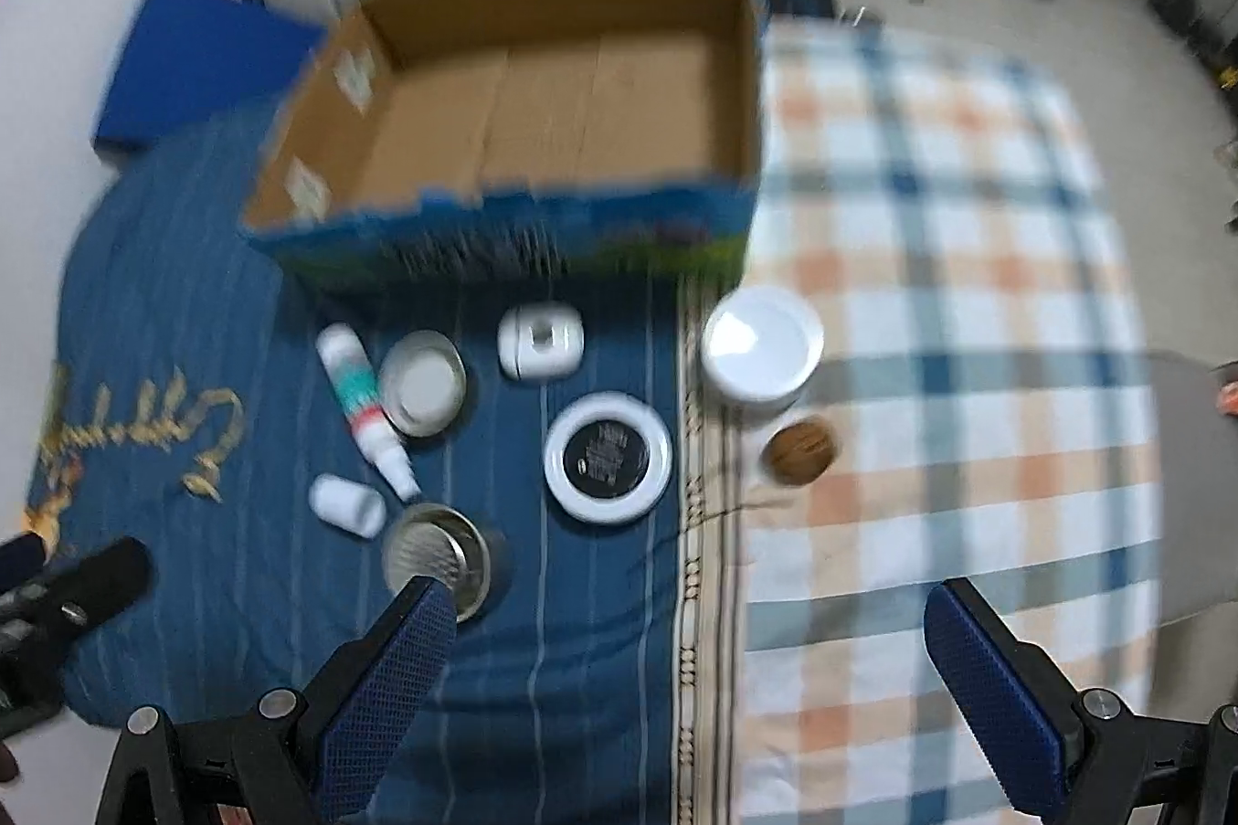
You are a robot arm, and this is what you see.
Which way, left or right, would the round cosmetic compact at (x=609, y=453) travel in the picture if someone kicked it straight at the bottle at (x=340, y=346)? left
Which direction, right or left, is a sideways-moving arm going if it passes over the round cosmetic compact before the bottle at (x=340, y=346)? left
